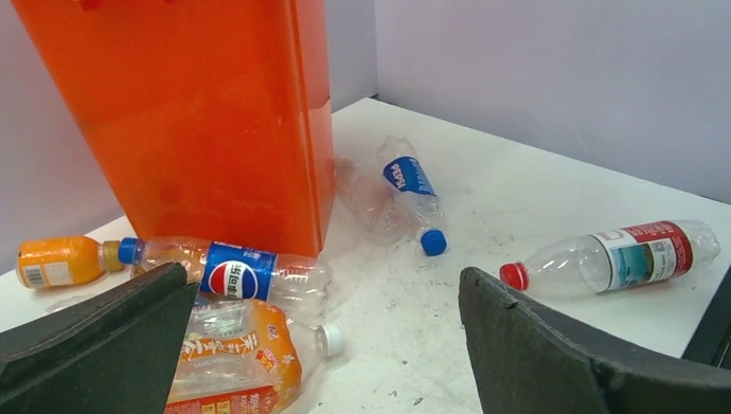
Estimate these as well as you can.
**As seen in the photo, which lies farther from the camera: point [695, 159] or point [364, 50]?**
point [364, 50]

**Quick one: depth of point [407, 383]?**
44.1 cm

**how far is it point [238, 110] to point [399, 15]**
60.1 cm

**Please tell me the depth of point [238, 110] as seen from the camera.**
43.4 cm

**From this vantage point, how far off is point [399, 15]?**
92.7 cm

**Can you tell how far point [447, 406] is from the camera?**
42.0 cm

